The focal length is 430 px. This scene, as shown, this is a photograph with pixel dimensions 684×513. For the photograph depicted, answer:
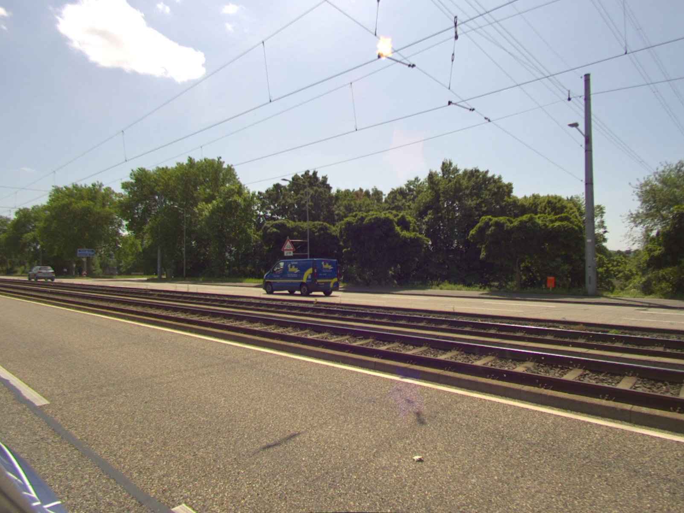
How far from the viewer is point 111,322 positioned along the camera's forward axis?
11526 mm

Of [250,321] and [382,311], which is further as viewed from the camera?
[382,311]

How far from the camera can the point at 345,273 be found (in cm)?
2162

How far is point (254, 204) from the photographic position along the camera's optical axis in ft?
163

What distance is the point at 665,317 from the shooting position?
12286mm

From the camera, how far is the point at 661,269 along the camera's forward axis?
2038cm

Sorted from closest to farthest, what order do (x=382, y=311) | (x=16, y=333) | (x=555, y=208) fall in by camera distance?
(x=16, y=333)
(x=382, y=311)
(x=555, y=208)

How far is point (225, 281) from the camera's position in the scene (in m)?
50.2

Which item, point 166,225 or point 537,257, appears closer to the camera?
point 537,257

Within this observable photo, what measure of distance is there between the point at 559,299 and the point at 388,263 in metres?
13.6

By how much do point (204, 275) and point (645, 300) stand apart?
4951 centimetres

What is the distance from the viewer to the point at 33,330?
33.7 ft

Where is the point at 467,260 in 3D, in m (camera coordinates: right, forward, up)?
(12.81, 43.10, -0.38)

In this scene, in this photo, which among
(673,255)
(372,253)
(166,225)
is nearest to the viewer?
(673,255)

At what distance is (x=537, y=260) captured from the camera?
2437 cm

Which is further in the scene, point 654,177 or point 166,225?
point 166,225

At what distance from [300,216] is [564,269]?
25.8m

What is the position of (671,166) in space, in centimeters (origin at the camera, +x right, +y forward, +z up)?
(1863, 2349, 498)

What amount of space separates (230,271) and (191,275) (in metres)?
10.8

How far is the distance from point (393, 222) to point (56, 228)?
71666 mm

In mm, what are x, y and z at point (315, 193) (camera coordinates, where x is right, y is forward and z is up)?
(-2804, 46396, 6603)

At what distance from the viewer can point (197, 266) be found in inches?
2528

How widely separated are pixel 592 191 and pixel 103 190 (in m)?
82.1
